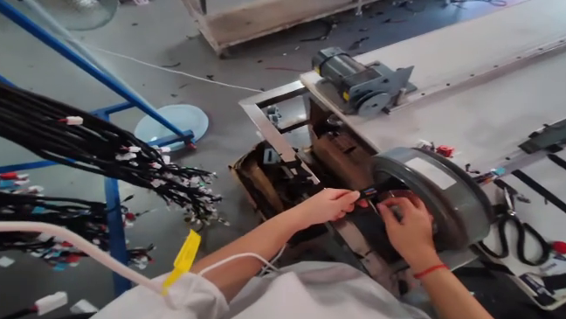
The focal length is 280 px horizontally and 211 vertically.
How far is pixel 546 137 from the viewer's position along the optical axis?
52.3 cm

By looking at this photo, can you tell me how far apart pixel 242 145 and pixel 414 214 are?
150.9cm

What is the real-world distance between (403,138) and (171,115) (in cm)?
163.8

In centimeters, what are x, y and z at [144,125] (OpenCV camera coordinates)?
(-96.6, -32.2, 196.4)

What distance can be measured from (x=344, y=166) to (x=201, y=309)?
0.639m

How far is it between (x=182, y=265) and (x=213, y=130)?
1.862 m

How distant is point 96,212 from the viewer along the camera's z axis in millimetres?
1084

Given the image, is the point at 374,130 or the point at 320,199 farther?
the point at 374,130

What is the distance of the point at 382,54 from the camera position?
0.802m

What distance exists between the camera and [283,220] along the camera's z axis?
40.8cm

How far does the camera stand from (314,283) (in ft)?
1.354

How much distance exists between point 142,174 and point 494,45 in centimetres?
111.8

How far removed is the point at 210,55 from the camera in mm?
2223

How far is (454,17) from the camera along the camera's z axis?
2211 mm

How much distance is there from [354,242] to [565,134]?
1.662 ft

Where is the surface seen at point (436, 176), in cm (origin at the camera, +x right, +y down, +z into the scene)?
(21.5, 3.1, 38.1)

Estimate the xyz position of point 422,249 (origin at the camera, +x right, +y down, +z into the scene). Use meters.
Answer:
(0.197, 0.164, 0.395)

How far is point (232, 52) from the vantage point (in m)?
2.108

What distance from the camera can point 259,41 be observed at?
6.887 ft
